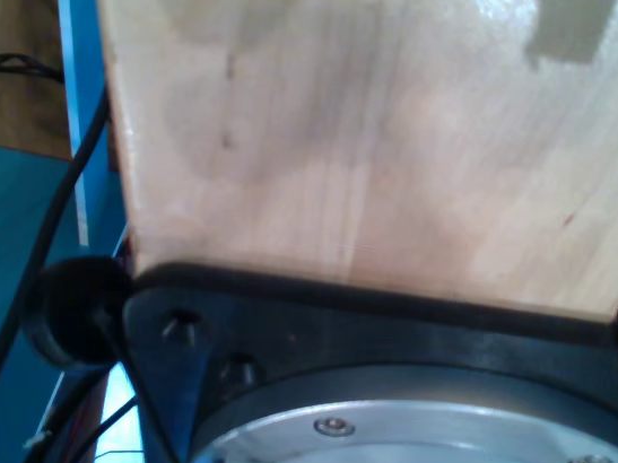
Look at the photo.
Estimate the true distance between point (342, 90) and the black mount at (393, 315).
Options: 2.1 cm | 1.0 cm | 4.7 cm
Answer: 4.7 cm
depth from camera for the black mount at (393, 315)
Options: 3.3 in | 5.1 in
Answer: 5.1 in
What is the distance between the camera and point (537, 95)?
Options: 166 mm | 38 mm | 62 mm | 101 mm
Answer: 101 mm
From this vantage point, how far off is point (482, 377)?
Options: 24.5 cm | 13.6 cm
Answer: 13.6 cm
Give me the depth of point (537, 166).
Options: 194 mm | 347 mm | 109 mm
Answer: 109 mm
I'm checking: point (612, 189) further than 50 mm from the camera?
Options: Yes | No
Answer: Yes
